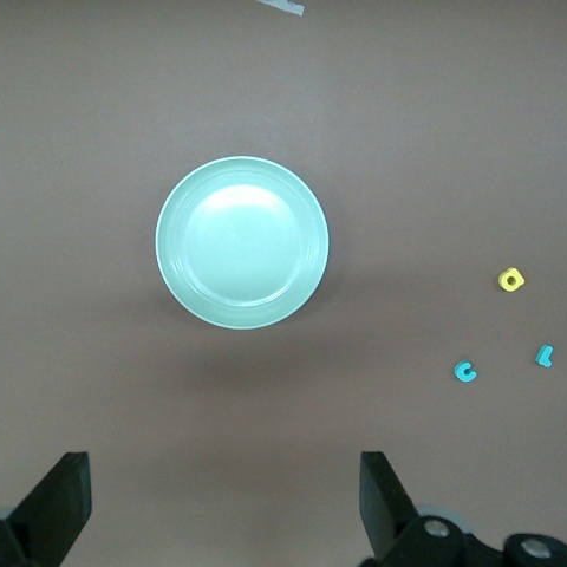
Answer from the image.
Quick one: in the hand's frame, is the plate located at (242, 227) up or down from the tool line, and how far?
Up by 10.1 centimetres.
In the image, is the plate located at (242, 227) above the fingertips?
Yes.
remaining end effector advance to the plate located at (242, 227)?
About 38.3 centimetres.
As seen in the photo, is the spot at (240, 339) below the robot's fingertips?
No.
